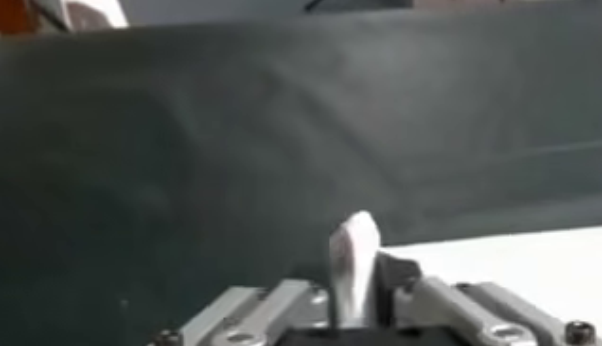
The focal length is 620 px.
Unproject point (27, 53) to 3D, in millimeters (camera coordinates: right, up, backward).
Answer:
(-167, 74, -384)

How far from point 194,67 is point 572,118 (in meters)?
0.209

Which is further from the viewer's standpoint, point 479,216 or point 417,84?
point 417,84

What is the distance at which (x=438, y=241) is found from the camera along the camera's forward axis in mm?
249

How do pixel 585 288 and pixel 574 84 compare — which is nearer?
pixel 585 288

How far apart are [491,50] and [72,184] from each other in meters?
0.241

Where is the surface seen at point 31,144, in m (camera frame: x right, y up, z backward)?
(-0.133, 0.015, -0.314)

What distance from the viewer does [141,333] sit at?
22.4cm

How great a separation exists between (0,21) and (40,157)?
0.798m

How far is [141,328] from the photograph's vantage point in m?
0.226

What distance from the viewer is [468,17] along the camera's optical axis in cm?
39.2

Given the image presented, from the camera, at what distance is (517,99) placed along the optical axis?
319mm

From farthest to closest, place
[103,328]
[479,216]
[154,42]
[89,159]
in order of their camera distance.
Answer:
[154,42]
[89,159]
[479,216]
[103,328]

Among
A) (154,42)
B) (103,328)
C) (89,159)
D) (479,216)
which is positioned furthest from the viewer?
(154,42)

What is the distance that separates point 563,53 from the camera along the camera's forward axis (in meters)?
0.352

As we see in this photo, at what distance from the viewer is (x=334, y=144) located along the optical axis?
0.982 ft

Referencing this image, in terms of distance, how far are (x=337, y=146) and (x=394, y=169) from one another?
3.1 centimetres

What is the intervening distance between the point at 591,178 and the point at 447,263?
78 millimetres

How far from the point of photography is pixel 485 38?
14.55 inches

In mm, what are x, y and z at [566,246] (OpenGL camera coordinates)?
(112, -31, -258)

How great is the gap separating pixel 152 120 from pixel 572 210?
0.676 ft

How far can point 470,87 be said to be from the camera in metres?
0.330
